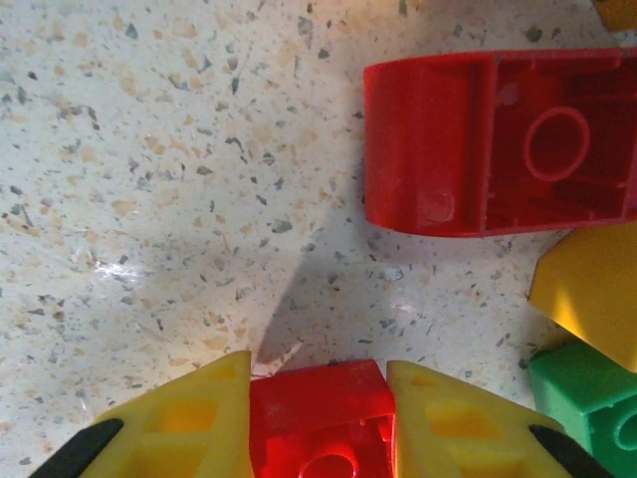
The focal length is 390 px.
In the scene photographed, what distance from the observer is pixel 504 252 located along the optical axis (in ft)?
0.328

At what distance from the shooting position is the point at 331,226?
0.296 ft

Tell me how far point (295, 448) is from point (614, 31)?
0.116 meters

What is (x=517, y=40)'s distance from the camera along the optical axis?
8.5 centimetres

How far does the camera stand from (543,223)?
0.237ft

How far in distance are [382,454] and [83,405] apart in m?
0.072

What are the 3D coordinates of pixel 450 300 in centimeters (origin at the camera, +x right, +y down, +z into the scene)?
(3.5, 1.6, 10.1)

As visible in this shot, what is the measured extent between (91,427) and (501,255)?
0.096 m

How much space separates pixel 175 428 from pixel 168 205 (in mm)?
44

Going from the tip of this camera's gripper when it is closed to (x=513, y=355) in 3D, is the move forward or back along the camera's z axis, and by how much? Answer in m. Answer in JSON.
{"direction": "forward", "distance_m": 0.017}

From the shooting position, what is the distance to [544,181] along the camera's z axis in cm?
7.5

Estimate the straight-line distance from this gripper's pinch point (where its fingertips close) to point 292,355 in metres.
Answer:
0.011

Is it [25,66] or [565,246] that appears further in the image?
[565,246]

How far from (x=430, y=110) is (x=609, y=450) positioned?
0.328ft

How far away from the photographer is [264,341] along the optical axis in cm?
9.6

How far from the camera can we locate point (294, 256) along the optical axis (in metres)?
0.091

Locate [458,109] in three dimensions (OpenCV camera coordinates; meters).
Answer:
(0.025, -0.023, 0.068)

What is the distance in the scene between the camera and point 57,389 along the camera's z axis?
0.298 feet

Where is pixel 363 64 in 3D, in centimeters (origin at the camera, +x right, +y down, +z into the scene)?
(1.0, -3.7, 8.1)

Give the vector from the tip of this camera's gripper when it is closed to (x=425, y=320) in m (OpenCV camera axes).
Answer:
(0.027, -0.013, 0.009)

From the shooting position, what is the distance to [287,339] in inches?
3.81

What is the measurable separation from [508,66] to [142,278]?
0.084 metres

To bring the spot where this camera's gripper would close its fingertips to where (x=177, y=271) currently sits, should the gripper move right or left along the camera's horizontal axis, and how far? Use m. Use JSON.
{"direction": "left", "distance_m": 0.033}

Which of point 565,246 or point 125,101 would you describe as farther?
point 565,246
